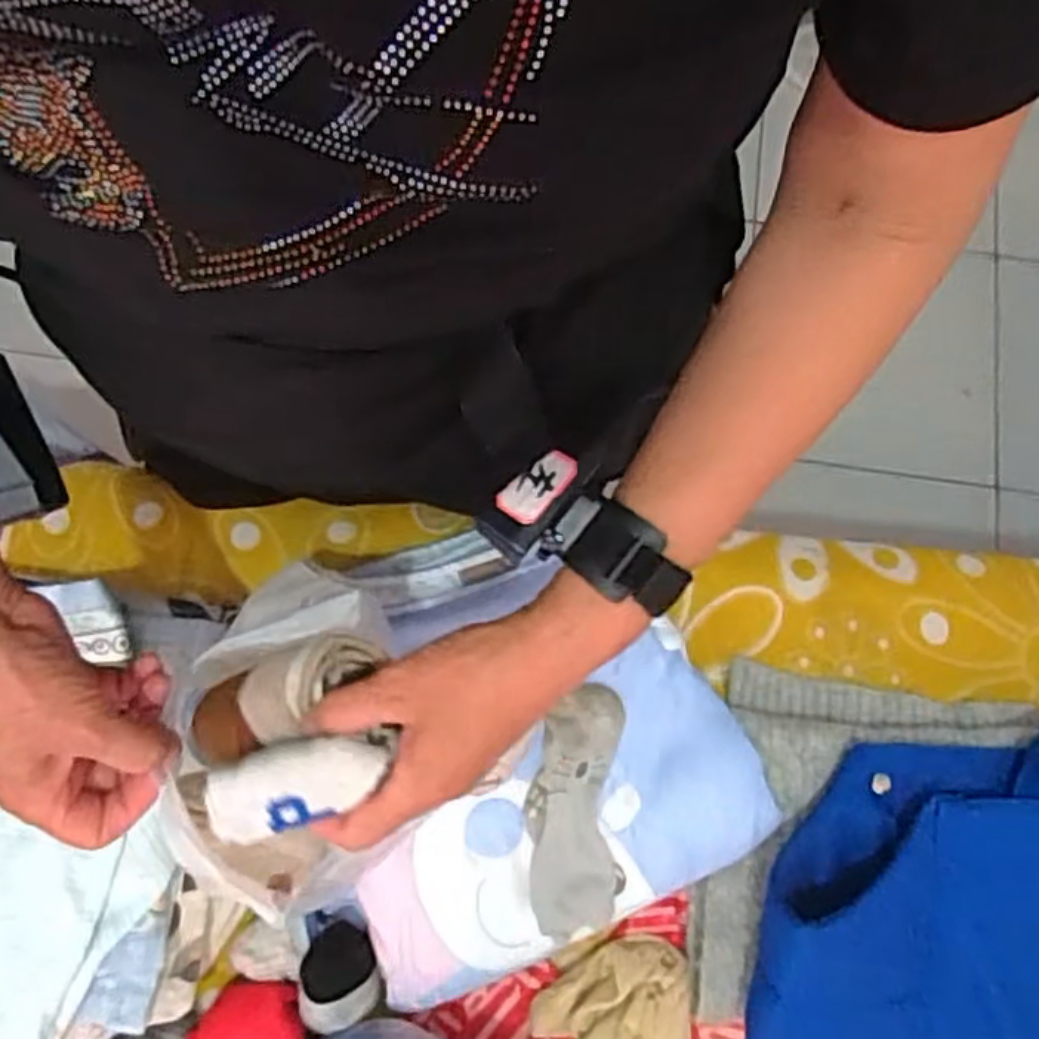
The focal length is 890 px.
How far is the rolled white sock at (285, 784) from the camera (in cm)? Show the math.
Edges: (205, 814), (390, 750)
Real size ≈ 8.8 cm
Apparent size = √((390 - 205)² + (814 - 750)²) = 196 px
Depth = focal length · real size / apparent size = 890 · 8.8 / 196 = 40.0 cm
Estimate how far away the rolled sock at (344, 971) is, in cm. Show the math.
Edges: (339, 918), (339, 1033)
Real size ≈ 7.3 cm
Apparent size = 1033 - 918 = 115 px
Depth = focal length · real size / apparent size = 890 · 7.3 / 115 = 56.5 cm
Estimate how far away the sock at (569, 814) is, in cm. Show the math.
Edges: (575, 691), (573, 941)
Real size ≈ 16.6 cm
Apparent size = √((575 - 573)² + (941 - 691)²) = 250 px
Depth = focal length · real size / apparent size = 890 · 16.6 / 250 = 59.1 cm
